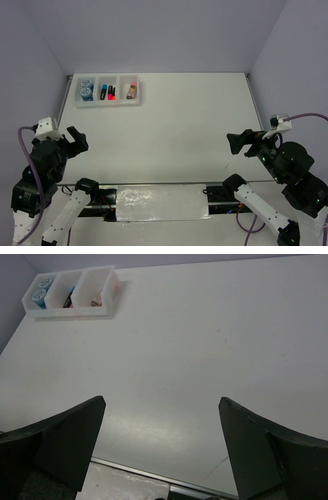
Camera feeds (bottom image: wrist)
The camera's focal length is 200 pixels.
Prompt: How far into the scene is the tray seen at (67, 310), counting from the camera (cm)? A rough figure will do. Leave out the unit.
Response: 72

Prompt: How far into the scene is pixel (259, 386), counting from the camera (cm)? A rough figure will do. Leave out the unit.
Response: 48

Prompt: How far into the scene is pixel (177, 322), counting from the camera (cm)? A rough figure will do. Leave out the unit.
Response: 62

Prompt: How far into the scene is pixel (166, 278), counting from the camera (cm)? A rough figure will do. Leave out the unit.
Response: 72

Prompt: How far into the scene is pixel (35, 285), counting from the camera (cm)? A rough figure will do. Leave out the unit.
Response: 78

